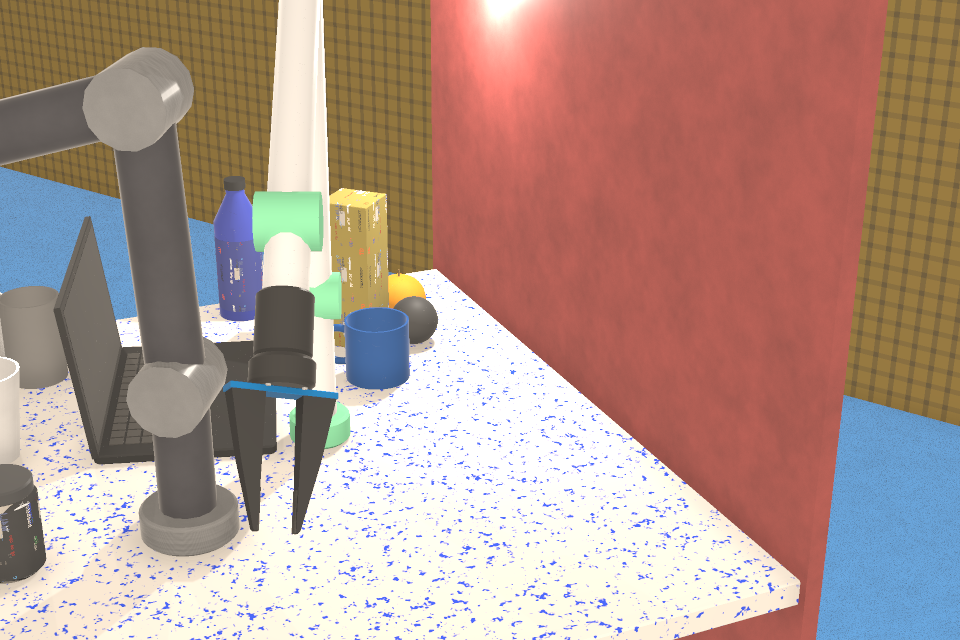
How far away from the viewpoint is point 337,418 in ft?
5.807

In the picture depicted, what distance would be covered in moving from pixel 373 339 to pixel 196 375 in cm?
43.4

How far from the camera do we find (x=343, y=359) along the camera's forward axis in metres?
1.953

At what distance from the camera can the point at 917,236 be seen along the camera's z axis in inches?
144.74

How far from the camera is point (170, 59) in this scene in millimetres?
1419

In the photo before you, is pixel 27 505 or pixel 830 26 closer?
pixel 830 26

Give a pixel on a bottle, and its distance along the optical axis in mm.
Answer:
[236, 254], 2086 mm

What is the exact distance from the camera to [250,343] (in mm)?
2026

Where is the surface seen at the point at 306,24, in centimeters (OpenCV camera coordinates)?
(-17.8, -30.3, 150.7)

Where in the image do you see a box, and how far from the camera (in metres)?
[359,251], 1.977 metres

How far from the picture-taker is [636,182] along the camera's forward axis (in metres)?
1.693

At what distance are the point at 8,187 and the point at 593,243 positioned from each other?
4204mm

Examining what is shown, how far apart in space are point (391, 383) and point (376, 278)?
0.555ft

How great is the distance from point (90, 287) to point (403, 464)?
46.6 centimetres

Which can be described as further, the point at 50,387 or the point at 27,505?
the point at 50,387

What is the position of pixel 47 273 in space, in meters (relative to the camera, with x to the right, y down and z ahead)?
(-1.390, -0.149, 4.731)

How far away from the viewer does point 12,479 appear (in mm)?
1490

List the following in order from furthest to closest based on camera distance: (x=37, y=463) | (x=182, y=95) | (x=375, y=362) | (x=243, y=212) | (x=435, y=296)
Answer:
(x=435, y=296), (x=243, y=212), (x=375, y=362), (x=37, y=463), (x=182, y=95)

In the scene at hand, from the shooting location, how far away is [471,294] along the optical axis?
220.4cm
